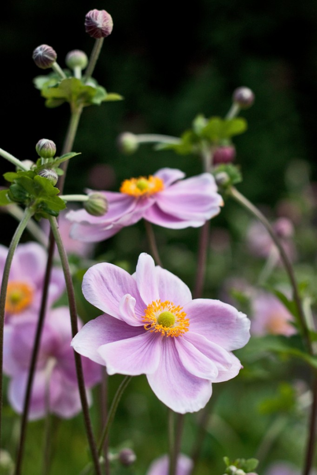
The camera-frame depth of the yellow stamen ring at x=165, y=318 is 13 inches.
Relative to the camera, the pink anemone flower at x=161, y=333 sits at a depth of 13 inches.
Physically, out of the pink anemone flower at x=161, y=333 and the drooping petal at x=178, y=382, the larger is the pink anemone flower.
